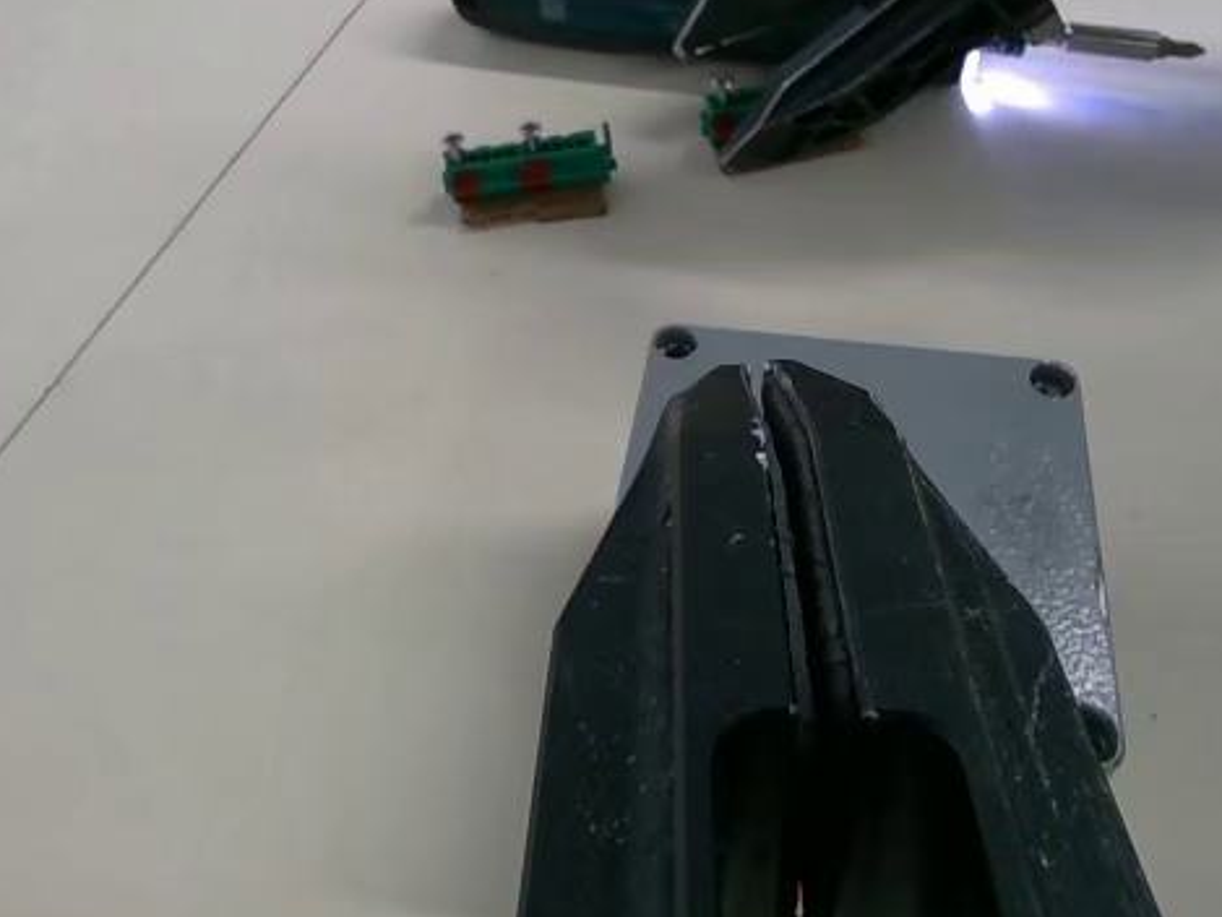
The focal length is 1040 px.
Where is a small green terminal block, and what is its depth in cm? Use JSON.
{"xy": [543, 175], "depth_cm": 29.7}
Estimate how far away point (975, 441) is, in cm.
16.3
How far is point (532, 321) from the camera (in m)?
0.28
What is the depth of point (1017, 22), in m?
0.28
